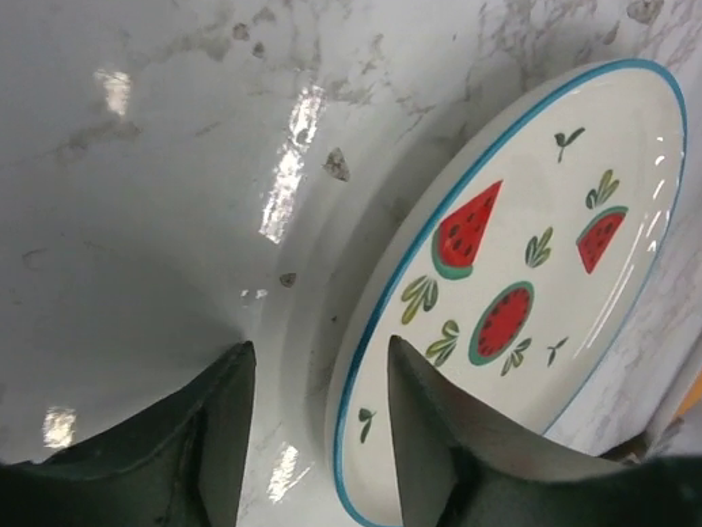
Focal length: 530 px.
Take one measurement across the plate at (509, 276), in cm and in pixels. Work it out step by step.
Actual span ~ 18.8 cm
Edge pixels: (352, 516), (654, 62)
Span in the image = sqrt((654 - 352)**2 + (516 - 62)**2) = 545 px
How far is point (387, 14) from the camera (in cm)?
12.8
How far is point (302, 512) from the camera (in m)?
0.21
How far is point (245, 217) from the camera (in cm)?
13.0
